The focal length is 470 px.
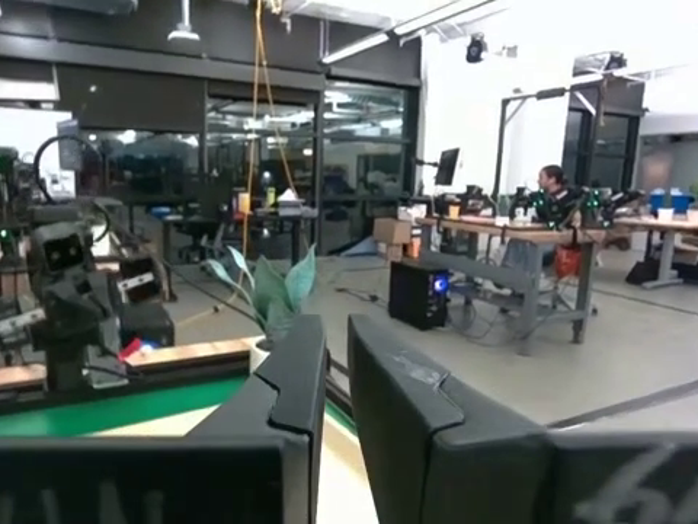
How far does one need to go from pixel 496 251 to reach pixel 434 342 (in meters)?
0.847

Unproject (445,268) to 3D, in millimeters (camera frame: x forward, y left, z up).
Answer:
(3400, -669, -46)

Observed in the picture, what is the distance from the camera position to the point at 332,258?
4840 millimetres

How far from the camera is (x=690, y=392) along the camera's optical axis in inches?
106.04

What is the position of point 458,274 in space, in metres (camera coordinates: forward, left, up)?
(3.576, -0.799, -0.091)

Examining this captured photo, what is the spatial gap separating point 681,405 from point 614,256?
331.1 centimetres

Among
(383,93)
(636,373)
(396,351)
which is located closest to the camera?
(396,351)

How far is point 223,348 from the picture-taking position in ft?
2.679

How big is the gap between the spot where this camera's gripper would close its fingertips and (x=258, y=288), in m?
0.542

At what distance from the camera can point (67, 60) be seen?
3616 mm

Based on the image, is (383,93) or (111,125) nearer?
(111,125)

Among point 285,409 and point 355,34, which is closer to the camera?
point 285,409

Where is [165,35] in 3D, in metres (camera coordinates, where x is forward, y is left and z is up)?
(3.890, 1.577, 1.942)

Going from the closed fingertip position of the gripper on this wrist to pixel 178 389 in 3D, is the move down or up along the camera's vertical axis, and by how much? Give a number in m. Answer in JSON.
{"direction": "down", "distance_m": 0.171}

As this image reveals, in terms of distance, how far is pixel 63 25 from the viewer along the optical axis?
356.4cm

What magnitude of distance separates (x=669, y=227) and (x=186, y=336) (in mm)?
3976

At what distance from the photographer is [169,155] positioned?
3814mm

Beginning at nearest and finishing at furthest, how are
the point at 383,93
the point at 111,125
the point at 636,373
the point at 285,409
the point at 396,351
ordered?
the point at 285,409, the point at 396,351, the point at 636,373, the point at 111,125, the point at 383,93

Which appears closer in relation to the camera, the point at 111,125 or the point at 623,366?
the point at 623,366

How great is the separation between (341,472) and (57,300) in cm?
44.0

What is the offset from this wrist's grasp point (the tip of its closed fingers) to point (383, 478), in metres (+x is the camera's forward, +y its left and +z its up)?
(-0.029, -0.006, -0.018)

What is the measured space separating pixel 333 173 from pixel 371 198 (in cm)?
49.8

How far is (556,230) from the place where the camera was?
3002 millimetres

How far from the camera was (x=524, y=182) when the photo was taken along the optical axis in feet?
12.343

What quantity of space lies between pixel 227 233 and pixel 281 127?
126.4 centimetres

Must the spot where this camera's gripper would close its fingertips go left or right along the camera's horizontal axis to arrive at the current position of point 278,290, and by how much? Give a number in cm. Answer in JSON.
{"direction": "left", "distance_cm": 9.6}

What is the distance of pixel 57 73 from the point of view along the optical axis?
3608mm
